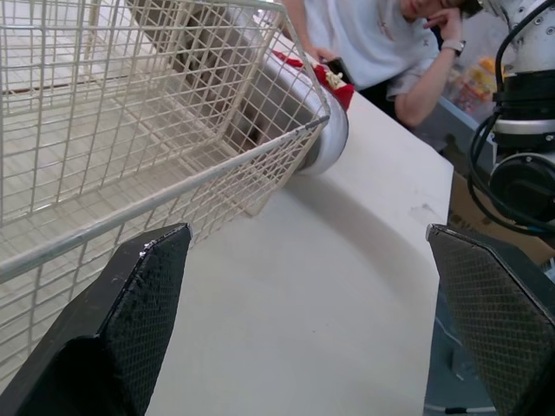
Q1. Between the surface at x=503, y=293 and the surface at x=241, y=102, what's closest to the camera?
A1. the surface at x=503, y=293

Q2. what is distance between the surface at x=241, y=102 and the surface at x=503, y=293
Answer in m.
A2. 0.251 m

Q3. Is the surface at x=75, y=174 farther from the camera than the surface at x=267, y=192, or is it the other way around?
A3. the surface at x=267, y=192

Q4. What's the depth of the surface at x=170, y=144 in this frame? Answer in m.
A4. 0.301 m

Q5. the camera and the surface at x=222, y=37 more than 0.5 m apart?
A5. no

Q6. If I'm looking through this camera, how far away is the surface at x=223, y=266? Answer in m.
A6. 0.243 m

